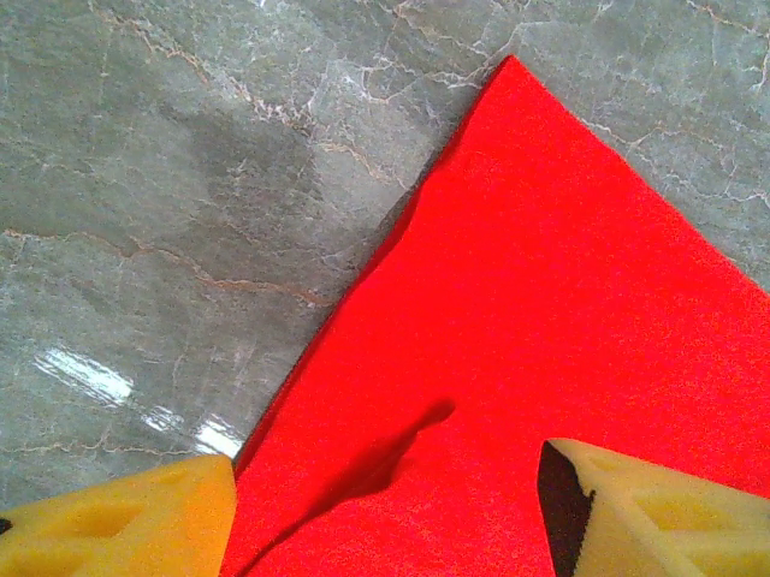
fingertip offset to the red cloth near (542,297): right: 5.0 centimetres; up: 0.4 centimetres; forward: 6.6 centimetres
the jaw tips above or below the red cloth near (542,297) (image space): below
